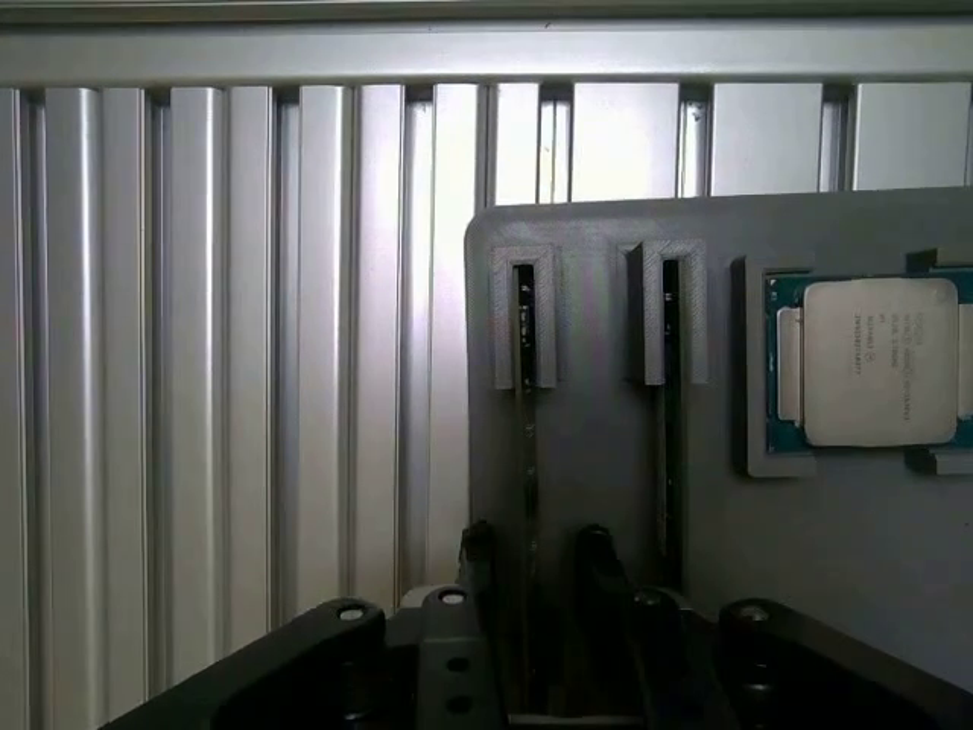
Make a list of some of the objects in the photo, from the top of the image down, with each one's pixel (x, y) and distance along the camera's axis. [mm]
- silver computer processor: [881, 355], 147 mm
- gray plastic tray: [876, 546], 163 mm

